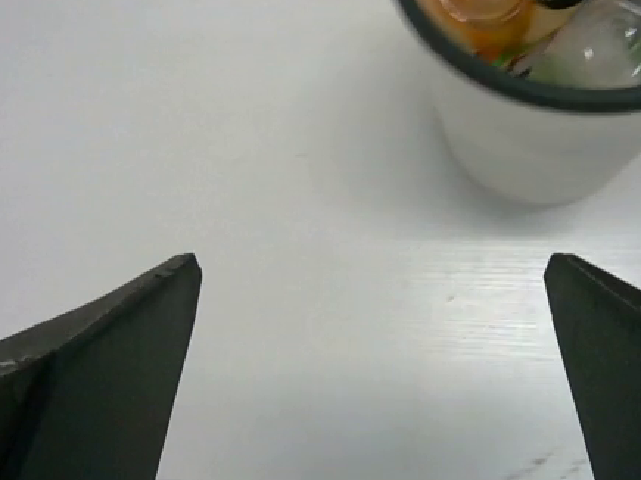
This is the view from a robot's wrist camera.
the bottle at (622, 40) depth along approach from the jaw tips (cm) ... 13.4
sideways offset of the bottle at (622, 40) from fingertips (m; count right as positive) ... 0.112
